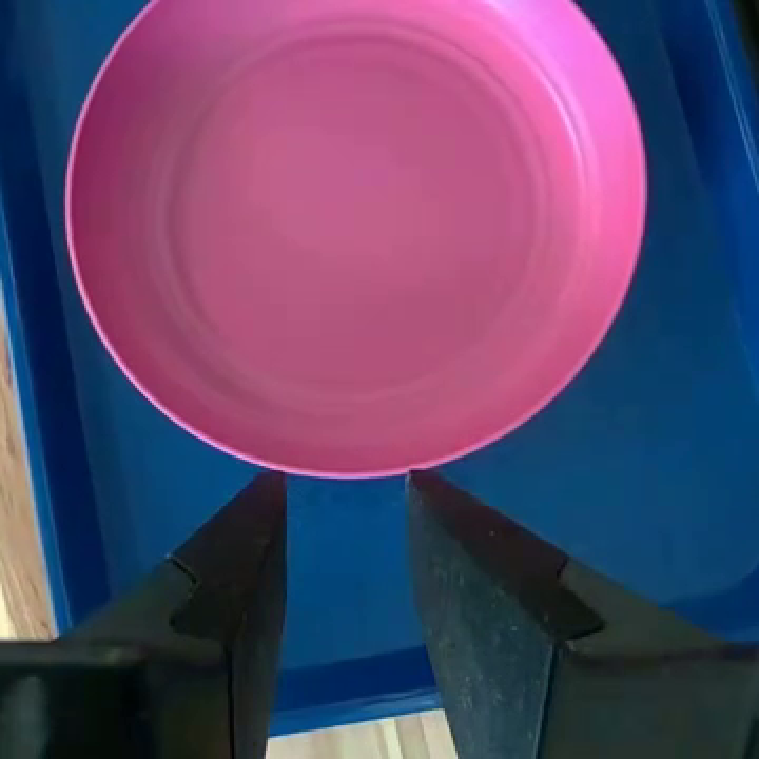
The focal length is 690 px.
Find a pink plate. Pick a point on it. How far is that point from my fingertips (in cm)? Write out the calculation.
Where the fingertips would meet: at (355, 505), depth ≈ 11.0 cm
Pink plate: at (353, 222), depth ≈ 33.5 cm
Ahead = object depth - fingertip depth = 33.5 - 11.0 = 22.5 cm
Right of the fingertips ≈ 2.0 cm
Down from the fingertips ≈ -10.0 cm
Distance = sqrt(ahead^2 + right^2 + down^2) = sqrt(22.5^2 + 2.0^2 + (-10.0)^2) = 24.7 cm
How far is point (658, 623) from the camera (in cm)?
6.1
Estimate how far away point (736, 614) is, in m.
0.298
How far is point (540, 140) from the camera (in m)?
0.326
